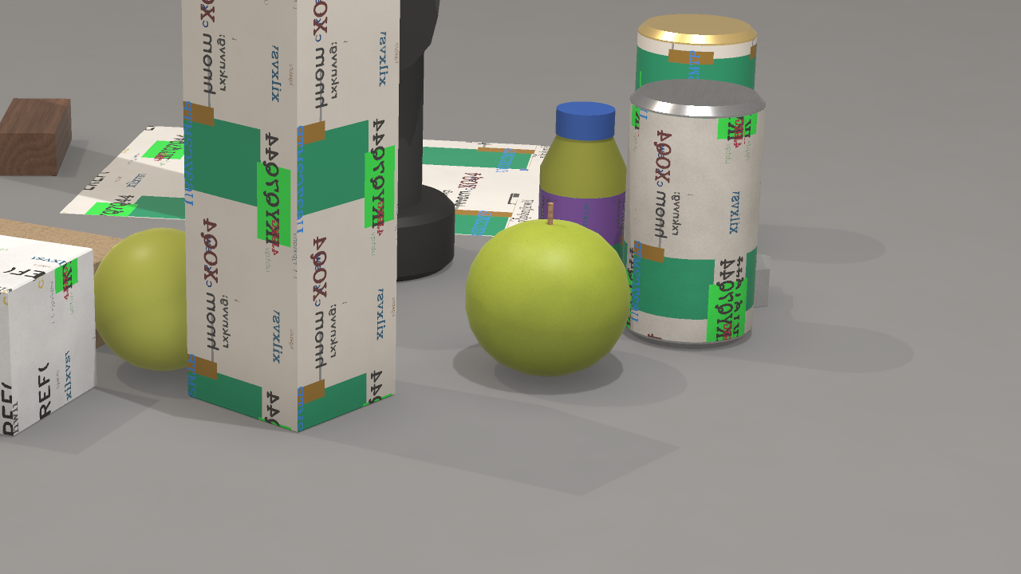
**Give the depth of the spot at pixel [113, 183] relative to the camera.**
1.42 m.

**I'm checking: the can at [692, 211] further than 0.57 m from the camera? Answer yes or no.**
Yes.

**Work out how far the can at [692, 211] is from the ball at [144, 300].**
0.26 m.

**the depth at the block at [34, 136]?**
1.42 m.

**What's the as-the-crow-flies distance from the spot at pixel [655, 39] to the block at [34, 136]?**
0.39 m.

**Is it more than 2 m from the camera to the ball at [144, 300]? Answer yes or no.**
No.

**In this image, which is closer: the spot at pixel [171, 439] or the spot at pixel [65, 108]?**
The spot at pixel [171, 439].

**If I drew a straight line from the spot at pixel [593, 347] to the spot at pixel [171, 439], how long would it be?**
0.20 m.

